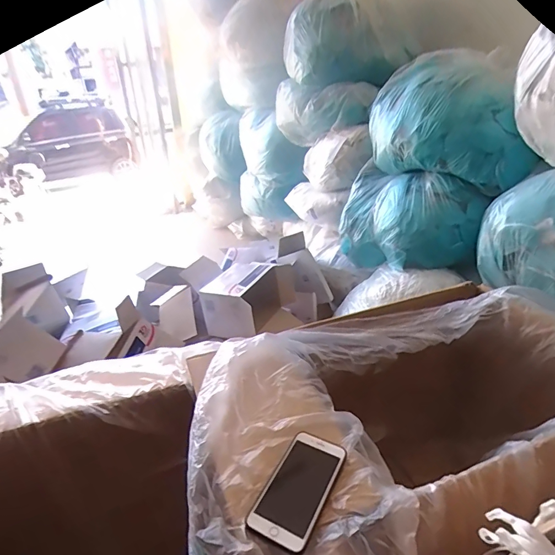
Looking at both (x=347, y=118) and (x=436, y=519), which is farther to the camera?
(x=347, y=118)

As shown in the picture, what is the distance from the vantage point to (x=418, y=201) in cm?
147.6

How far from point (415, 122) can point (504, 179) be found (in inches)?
15.29

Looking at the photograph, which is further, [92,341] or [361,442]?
[92,341]

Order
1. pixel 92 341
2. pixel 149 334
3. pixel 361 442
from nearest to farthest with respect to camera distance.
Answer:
pixel 361 442
pixel 149 334
pixel 92 341

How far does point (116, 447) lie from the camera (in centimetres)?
71.5

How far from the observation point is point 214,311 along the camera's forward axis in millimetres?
1529

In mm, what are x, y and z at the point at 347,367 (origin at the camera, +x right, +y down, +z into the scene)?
(148, 190, 831)

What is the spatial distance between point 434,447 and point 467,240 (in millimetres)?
740

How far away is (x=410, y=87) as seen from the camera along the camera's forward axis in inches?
62.80

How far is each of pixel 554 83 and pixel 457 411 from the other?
37.20 inches

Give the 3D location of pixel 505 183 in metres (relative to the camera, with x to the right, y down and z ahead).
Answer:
(0.802, -0.329, 1.384)

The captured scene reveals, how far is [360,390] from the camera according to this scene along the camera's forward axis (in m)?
1.123

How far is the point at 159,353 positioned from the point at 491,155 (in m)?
1.271

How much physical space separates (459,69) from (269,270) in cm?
104.7

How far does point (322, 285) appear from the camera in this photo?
1.826 m

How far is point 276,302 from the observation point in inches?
64.17

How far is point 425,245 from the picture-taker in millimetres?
1454

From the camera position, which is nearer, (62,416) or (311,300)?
(62,416)

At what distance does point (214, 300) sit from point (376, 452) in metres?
0.956

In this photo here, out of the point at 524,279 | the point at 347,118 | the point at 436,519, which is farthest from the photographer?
the point at 347,118

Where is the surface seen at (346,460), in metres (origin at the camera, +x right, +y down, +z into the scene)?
(0.099, 0.261, 0.561)

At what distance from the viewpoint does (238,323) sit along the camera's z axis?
4.888 ft
